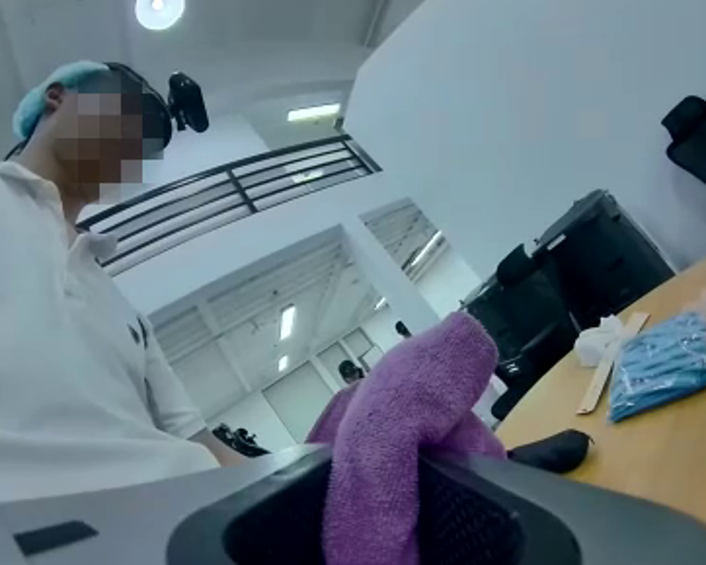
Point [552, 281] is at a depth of 1.44 m.
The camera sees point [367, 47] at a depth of 5.15 m.
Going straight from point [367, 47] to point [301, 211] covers 4.75 m.
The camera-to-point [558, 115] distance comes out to 1.65 m.
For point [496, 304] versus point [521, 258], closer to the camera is point [521, 258].
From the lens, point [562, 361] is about 0.74 m away.
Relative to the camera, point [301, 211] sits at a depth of 2.83 m.
